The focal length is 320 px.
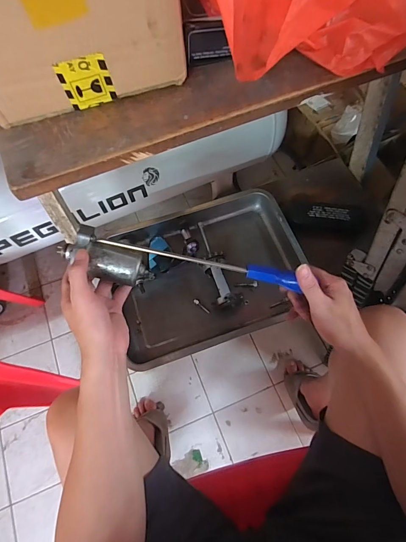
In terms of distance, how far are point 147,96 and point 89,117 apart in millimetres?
66

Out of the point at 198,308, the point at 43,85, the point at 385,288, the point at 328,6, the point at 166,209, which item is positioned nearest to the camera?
the point at 328,6

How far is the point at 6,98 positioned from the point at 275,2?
268 millimetres

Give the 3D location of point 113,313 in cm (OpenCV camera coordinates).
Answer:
(-12.3, 5.8, 43.3)

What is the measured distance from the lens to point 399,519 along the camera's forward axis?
1.186ft

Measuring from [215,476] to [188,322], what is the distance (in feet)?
0.868

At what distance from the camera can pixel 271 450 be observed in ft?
2.862

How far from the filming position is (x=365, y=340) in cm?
38.6

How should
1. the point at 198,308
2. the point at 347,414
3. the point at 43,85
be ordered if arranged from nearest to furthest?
the point at 43,85, the point at 347,414, the point at 198,308

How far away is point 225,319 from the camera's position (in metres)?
0.619

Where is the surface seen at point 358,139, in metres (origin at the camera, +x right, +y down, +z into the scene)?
(0.342, -0.288, 0.695)

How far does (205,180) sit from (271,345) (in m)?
0.562

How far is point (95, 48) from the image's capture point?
0.930 ft

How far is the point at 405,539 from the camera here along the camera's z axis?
1.160 ft

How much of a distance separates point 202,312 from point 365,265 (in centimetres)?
30.4

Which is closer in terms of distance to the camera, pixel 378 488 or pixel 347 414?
pixel 378 488

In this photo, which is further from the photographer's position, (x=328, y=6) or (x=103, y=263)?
(x=103, y=263)

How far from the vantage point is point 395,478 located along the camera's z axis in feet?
1.210

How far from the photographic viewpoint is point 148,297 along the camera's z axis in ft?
2.125

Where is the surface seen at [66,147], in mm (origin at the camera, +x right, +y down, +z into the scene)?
(-137, -123, 317)

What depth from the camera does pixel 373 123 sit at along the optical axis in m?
0.643

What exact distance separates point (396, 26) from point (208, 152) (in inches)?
23.10

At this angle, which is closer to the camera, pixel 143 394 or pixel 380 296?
pixel 380 296
